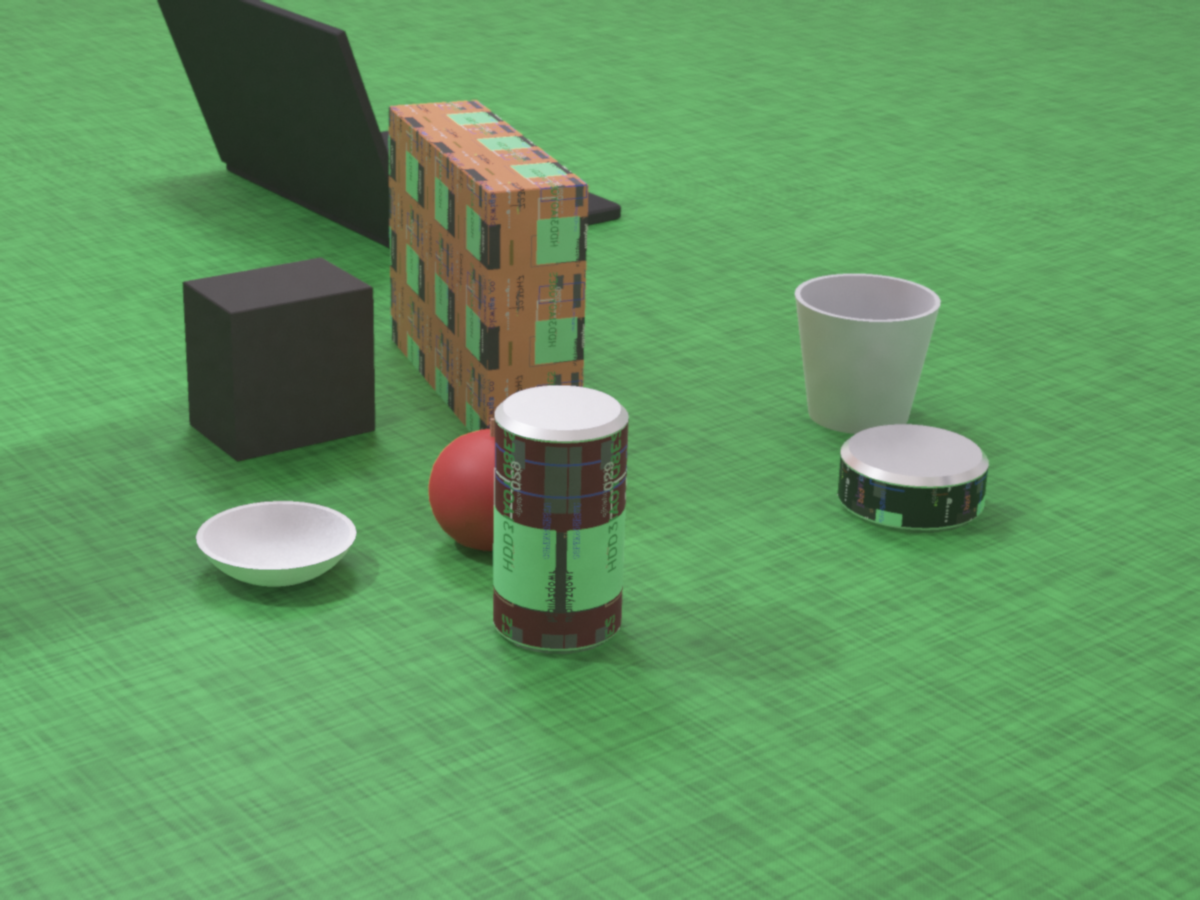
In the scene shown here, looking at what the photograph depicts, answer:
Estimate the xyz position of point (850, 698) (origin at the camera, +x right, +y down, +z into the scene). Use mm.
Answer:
(122, 121, 1062)

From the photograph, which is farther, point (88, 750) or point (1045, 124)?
point (1045, 124)

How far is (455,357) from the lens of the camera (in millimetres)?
1365

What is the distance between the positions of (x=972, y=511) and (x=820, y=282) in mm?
223

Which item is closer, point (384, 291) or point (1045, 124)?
point (384, 291)

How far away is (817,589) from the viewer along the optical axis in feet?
3.836

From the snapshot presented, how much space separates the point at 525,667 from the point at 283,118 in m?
0.762

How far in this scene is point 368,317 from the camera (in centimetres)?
132.2

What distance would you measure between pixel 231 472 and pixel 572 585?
30.1 centimetres

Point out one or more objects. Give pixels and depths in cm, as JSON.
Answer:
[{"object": "can", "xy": [559, 518], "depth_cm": 106.1}]

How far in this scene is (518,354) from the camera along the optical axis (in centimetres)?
131.0

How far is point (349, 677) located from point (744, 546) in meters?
0.258

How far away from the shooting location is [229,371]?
4.214 feet

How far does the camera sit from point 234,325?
127.0cm

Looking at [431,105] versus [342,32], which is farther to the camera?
[342,32]

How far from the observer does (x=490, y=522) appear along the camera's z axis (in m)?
1.169

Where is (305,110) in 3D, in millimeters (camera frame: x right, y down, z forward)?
(-226, -260, 1671)

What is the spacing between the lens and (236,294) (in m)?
1.296
